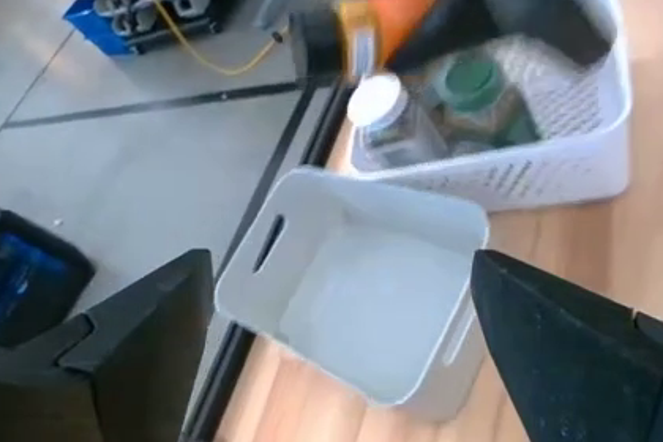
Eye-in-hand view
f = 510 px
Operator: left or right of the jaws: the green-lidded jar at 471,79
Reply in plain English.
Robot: To reach the green-lidded jar at 471,79, the hand has to go right.
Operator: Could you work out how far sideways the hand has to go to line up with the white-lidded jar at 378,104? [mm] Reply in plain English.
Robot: Measured left/right from the fingertips, the white-lidded jar at 378,104 sits 47 mm to the right.
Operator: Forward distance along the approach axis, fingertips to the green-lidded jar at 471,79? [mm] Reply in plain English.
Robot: The approach depth from the fingertips to the green-lidded jar at 471,79 is about 254 mm.
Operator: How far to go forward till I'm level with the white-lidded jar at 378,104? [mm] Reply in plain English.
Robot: The gripper's remaining advance to be level with the white-lidded jar at 378,104 is 283 mm.
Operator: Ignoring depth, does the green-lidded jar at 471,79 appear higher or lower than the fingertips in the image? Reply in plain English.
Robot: The green-lidded jar at 471,79 is higher in the image.
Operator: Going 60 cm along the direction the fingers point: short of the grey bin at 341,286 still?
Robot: No.
